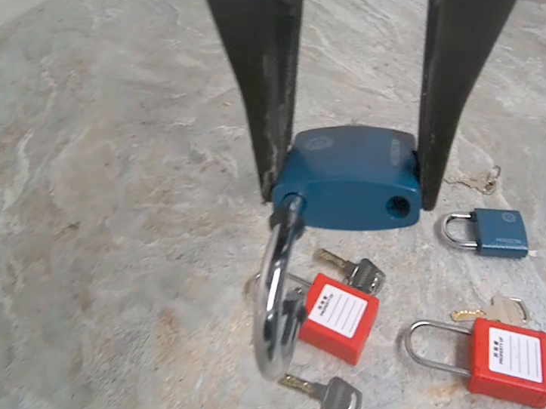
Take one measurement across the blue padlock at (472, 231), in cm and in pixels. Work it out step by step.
Physical size ~ 6.5 cm
Endpoints: (437, 229), (526, 234)
Apparent size = sqrt((526 - 437)**2 + (234 - 229)**2) = 89 px
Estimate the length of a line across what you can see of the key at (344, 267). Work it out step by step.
Physical size ~ 5.3 cm
Endpoints: (315, 257), (383, 282)
Apparent size = sqrt((383 - 315)**2 + (282 - 257)**2) = 72 px
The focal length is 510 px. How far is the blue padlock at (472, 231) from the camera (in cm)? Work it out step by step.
Depth = focal length * physical size / apparent size = 510 * 6.5 / 89 = 37.2 cm
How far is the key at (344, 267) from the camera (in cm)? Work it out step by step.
Depth = focal length * physical size / apparent size = 510 * 5.3 / 72 = 37.5 cm
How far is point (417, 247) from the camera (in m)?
0.388
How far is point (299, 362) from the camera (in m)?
0.324
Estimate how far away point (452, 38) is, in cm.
12.7
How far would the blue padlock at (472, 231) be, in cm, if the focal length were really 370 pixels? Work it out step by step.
Depth = focal length * physical size / apparent size = 370 * 6.5 / 89 = 27.0 cm
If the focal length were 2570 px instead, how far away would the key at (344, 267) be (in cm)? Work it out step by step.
Depth = focal length * physical size / apparent size = 2570 * 5.3 / 72 = 189.2 cm
